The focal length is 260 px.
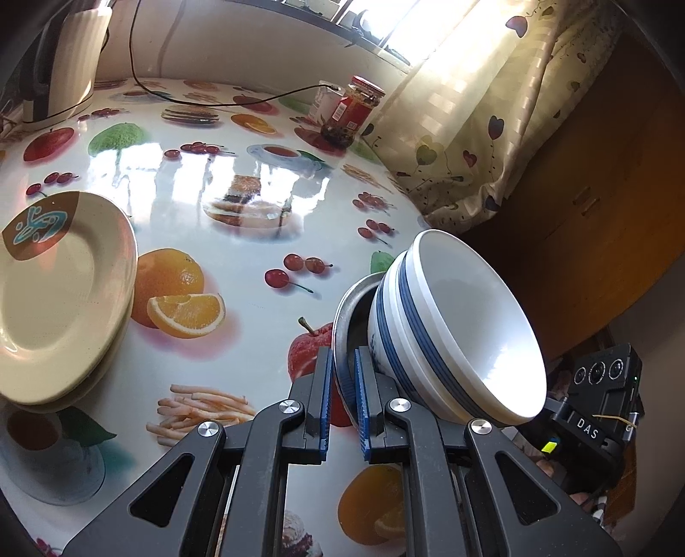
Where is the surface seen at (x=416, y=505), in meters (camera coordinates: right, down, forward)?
(0.017, 0.048, 0.041)

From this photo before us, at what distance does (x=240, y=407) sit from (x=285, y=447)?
91 mm

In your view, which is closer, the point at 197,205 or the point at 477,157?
the point at 197,205

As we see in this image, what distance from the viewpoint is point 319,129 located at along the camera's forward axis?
453 millimetres

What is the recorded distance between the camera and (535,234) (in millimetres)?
768

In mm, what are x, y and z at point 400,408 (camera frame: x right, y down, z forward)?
(19, 39, 77)

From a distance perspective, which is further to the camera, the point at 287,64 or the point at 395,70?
the point at 395,70

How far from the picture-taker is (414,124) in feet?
1.678

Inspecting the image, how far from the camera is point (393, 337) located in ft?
0.332

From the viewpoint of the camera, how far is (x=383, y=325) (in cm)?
10.8

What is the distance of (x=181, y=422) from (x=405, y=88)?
70.0 centimetres

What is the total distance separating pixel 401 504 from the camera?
143 mm

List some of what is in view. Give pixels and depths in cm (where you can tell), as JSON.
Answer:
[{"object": "fruit-print table", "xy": [240, 334], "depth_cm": 16.6}, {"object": "kettle", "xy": [64, 64]}, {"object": "red-lidded jar", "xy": [355, 112], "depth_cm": 37.7}, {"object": "shallow metal bowl", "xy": [343, 309]}, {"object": "curtain", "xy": [471, 129], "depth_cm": 55.2}]

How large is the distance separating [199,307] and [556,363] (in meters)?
1.212

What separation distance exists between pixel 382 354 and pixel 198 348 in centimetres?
11.4

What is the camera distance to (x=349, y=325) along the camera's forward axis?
127 mm

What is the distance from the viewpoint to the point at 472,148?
58.6 centimetres

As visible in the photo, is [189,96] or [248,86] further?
[248,86]
